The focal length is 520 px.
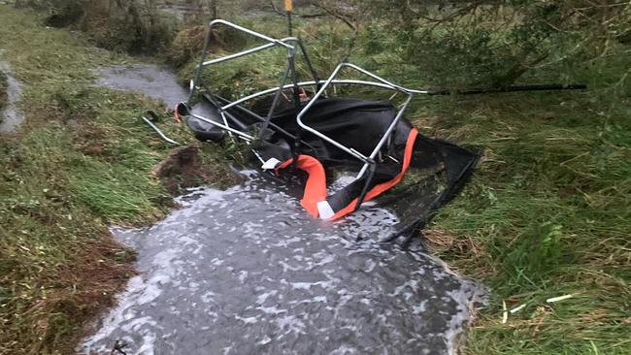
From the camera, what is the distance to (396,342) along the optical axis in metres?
3.47

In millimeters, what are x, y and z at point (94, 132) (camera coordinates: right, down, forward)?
(-2410, -493, 5723)

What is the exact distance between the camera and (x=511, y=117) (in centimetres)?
558

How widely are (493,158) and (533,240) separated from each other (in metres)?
1.36

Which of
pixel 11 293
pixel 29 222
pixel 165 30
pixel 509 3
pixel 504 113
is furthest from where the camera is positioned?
pixel 165 30

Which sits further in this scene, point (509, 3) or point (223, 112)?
point (223, 112)

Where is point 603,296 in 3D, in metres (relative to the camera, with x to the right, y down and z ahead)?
(1.80, 0.74, 3.28)

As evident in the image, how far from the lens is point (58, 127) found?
227 inches

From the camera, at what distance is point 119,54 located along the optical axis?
38.8 feet

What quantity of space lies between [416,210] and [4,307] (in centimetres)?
335

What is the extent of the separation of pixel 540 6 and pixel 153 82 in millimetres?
7206

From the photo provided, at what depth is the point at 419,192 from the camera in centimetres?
512

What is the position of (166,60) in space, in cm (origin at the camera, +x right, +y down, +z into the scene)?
(-321, -252, 1128)

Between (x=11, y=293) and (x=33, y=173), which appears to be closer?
(x=11, y=293)

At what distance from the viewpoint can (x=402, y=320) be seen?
367 centimetres

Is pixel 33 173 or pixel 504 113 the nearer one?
pixel 33 173

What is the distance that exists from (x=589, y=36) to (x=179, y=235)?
3.64 meters

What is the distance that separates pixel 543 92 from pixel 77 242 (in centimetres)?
500

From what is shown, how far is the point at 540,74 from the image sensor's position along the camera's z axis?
6.35 meters

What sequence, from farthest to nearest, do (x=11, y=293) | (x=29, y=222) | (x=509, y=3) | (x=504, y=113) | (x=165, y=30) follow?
(x=165, y=30) → (x=504, y=113) → (x=509, y=3) → (x=29, y=222) → (x=11, y=293)

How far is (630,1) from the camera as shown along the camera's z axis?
3.26 m

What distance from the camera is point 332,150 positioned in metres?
5.68

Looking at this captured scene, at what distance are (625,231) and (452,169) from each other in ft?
5.29
